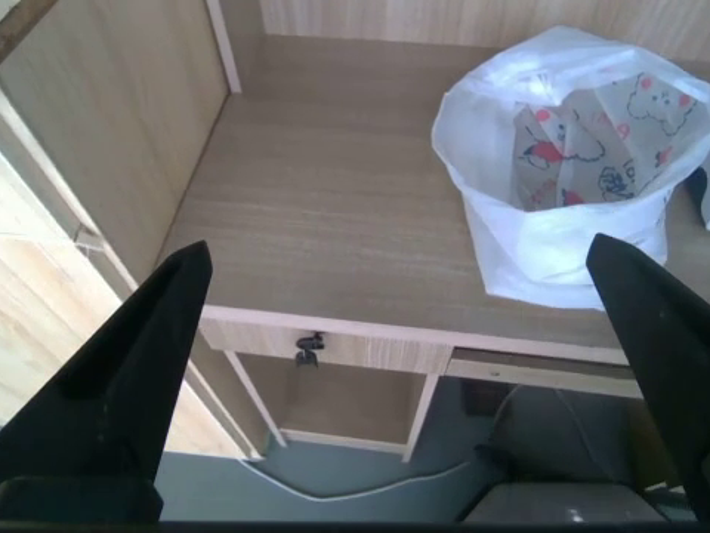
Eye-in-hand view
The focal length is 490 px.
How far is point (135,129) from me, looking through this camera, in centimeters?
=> 44.8 centimeters
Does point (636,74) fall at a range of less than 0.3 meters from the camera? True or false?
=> false
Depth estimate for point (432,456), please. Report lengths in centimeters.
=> 106.9 centimeters
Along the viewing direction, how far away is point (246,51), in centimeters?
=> 66.7 centimeters
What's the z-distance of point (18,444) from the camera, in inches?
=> 2.9 inches
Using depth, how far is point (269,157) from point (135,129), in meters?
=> 0.177 meters
